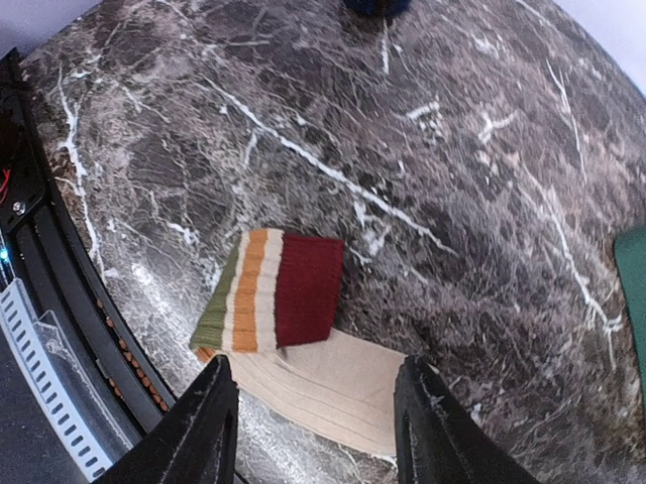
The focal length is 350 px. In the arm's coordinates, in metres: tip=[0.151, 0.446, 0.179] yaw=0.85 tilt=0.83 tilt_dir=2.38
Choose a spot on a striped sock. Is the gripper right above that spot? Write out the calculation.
Striped sock: pixel (275, 297)
Where the gripper would land: (306, 338)
Offset right in the picture ≈ -0.021 m
Offset up in the picture ≈ 0.025 m
Picture right, in the arm's axes = (cos(yaw), sin(yaw)) = (cos(0.85), sin(0.85)) = (0.660, 0.751)
Picture up, in the arm's axes = (-sin(yaw), cos(yaw)) = (-0.751, 0.660)
Move = offset right × picture right + offset up × picture up = -0.021 × (0.660, 0.751) + 0.025 × (-0.751, 0.660) = (-0.033, 0.001) m
Target = tip + move = (0.151, 0.446) + (-0.033, 0.001) = (0.118, 0.447) m
Distance to move = √((-0.033)² + 0.001²) = 0.033 m
Lined up (within 0.02 m)? 0.033 ≥ 0.02, so no
